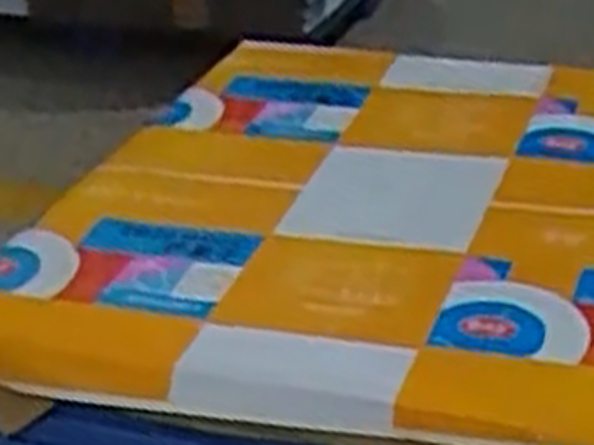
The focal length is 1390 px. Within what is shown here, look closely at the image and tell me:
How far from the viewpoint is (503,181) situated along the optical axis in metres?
1.869

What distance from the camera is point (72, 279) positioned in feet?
5.878

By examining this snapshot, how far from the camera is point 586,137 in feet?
6.370

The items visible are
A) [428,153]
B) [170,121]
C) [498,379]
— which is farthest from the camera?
[170,121]

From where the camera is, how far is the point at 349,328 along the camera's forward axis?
1634mm

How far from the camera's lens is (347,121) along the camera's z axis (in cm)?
217.8

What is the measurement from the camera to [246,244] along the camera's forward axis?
1787mm

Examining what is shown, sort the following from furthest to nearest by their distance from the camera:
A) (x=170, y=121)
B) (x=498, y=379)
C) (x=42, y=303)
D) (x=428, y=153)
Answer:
(x=170, y=121) > (x=428, y=153) > (x=42, y=303) > (x=498, y=379)

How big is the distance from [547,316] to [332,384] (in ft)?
0.853

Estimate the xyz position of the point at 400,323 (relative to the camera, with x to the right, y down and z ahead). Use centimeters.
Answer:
(12.0, 11.7, 161.9)

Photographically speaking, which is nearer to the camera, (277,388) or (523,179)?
(277,388)

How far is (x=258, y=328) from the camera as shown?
162.8cm

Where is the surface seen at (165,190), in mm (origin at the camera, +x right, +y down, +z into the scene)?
(-198, -49, 2106)

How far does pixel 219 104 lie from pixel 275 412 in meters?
0.765

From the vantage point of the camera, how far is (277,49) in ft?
7.610

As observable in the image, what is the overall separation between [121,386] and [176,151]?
2.250 feet

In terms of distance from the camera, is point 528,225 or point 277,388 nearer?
point 277,388

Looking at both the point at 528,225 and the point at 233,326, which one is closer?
the point at 233,326

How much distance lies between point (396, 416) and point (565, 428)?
183 mm

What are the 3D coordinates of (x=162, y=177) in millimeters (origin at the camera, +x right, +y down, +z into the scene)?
(-205, -68, 2126)

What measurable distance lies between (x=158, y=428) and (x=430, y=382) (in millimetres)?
336

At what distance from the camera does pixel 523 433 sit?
145.2 centimetres

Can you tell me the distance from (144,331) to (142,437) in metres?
0.127
